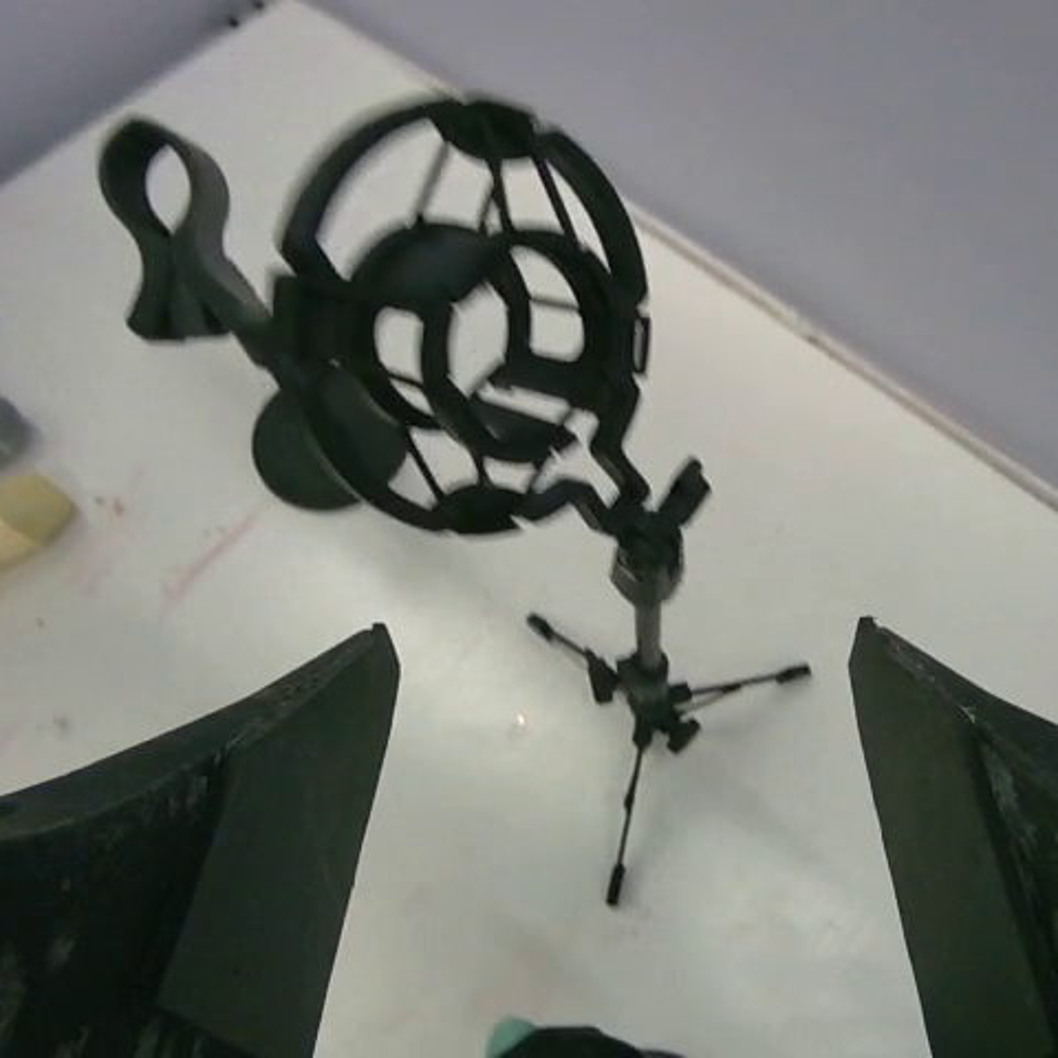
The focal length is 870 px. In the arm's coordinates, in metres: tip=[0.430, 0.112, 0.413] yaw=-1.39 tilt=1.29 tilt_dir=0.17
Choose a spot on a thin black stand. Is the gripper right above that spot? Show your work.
Thin black stand: at (644, 574)
Spot straight below the gripper: (636, 838)
Error right in the image ~ 0.004 m
Error up in the image ~ 0.051 m
Image right, in the arm's axes = (cos(yaw), sin(yaw)) = (cos(-1.39), sin(-1.39)) = (0.180, -0.984)
Image up, in the arm's axes = (-sin(yaw), cos(yaw)) = (0.984, 0.180)
Move = error right * image right + error up * image up = 0.004 * (0.180, -0.984) + 0.051 * (0.984, 0.180) = (0.051, 0.005) m
New position = tip + move = (0.430, 0.112) + (0.051, 0.005) = (0.481, 0.117) m
Length of the move = sqrt(0.051**2 + 0.005**2) = 0.051 m
Lined up (within 0.02 m)? 0.051 >= 0.02, so no
